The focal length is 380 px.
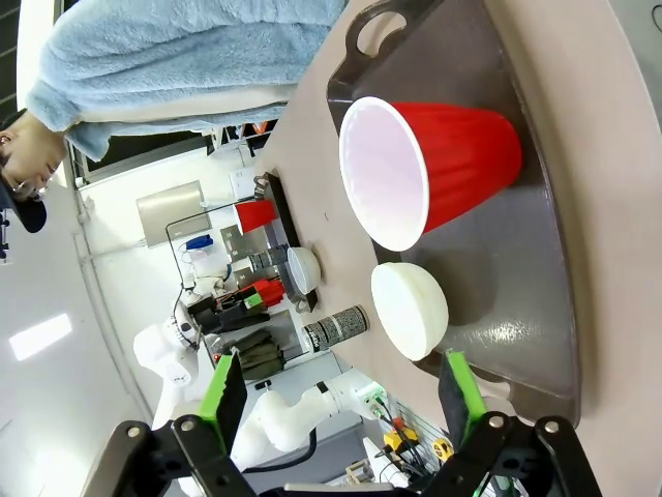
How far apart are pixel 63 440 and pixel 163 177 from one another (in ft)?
10.405

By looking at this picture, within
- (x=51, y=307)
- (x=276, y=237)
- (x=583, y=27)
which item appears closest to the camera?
(x=583, y=27)

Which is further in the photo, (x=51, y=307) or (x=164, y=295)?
(x=164, y=295)

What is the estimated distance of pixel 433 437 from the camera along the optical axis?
2.947ft

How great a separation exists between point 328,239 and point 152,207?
4.127 m

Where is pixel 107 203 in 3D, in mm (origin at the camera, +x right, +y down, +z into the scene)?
(-2816, -654, 3998)

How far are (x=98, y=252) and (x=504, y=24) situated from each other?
480.6cm

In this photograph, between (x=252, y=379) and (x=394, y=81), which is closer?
(x=394, y=81)

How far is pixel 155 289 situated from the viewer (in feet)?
13.629

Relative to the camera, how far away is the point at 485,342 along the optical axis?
1.158ft

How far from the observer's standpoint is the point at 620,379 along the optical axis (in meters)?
0.206

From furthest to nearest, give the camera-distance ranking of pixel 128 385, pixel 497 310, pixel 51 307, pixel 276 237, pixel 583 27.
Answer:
1. pixel 128 385
2. pixel 51 307
3. pixel 276 237
4. pixel 497 310
5. pixel 583 27

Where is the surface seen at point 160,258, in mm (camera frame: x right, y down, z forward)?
(-2104, 19, 4179)

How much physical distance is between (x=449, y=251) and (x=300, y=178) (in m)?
0.465

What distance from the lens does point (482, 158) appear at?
0.211 metres

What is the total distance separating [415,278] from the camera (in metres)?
0.365

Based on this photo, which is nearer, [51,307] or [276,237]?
[276,237]

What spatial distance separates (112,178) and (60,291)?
162.9 cm

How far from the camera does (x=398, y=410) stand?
1070mm

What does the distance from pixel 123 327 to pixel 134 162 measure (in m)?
2.043

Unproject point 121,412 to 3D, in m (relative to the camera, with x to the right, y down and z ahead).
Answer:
(-2.388, 1.732, 3.455)

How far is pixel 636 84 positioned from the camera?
0.141 meters

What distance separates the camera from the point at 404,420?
3.466ft
